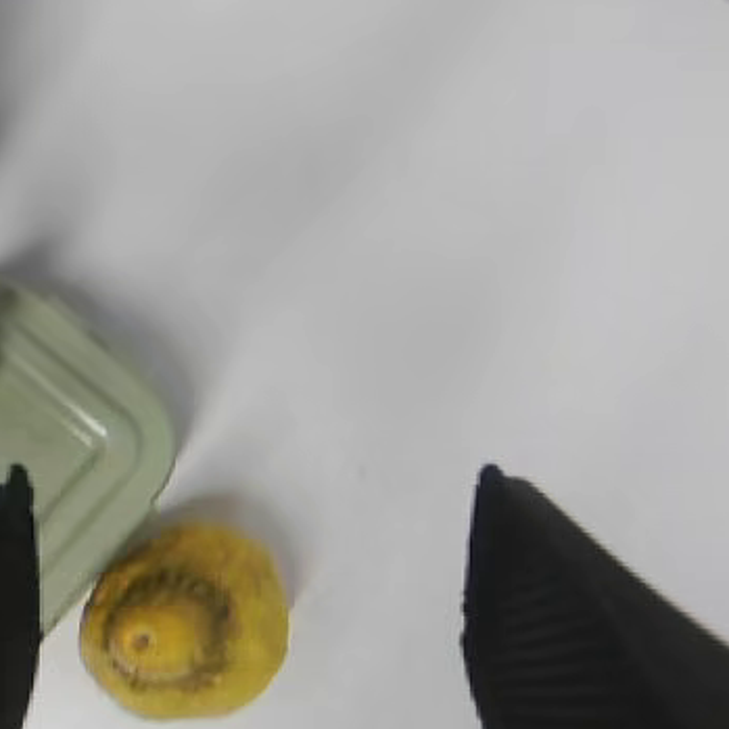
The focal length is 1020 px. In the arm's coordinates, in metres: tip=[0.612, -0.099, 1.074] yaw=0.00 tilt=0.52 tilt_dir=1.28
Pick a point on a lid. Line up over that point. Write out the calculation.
Lid: at (40, 402)
Spot straight below the gripper: (136, 456)
Gap right in the image ≈ -0.032 m
Gap up in the image ≈ 0.019 m
Image right, in the arm's axes = (cos(yaw), sin(yaw)) = (cos(0.00), sin(0.00)) = (1.000, 0.000)
Image up, in the arm's axes = (-sin(yaw), cos(yaw)) = (0.000, 1.000)
Move = gap right × image right + gap up × image up = -0.032 × (1.000, 0.000) + 0.019 × (0.000, 1.000) = (-0.032, 0.019) m
Goal = tip + move = (0.612, -0.099) + (-0.032, 0.019) = (0.580, -0.080) m
Distance to move = √((-0.032)² + 0.019²) = 0.037 m
Lined up to begin with (within 0.02 m)? 0.037 ≥ 0.02, so no
